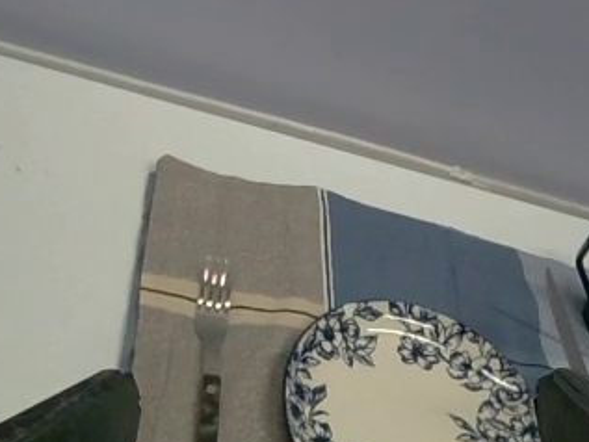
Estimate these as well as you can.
Prompt: Where along the depth axis is the point at 510,192, counting from the camera, in centimetres? Round it.
Response: 79 cm

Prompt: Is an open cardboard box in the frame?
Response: No

Prompt: Find a fork and give the pixel. Write "unknown" for anything that's not in the picture.
Response: 203,437

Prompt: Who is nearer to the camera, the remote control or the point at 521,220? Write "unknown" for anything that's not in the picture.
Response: unknown

